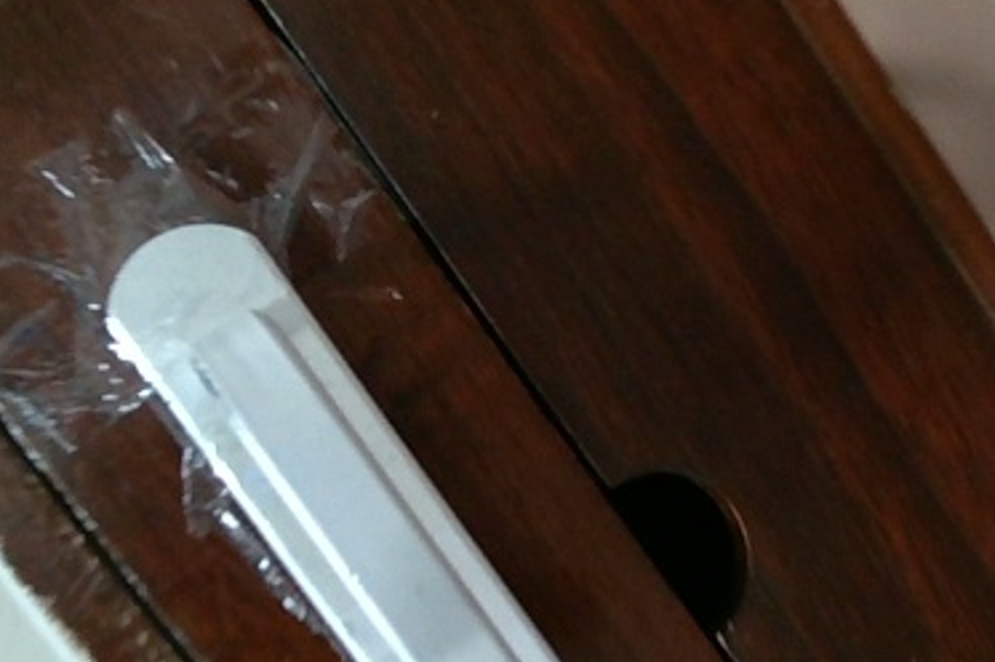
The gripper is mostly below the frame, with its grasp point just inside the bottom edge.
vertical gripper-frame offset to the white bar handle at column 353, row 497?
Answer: 1.6 cm up.
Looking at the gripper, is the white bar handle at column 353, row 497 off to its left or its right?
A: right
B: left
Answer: B
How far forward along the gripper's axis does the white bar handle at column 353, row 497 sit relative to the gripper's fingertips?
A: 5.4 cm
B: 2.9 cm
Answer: B
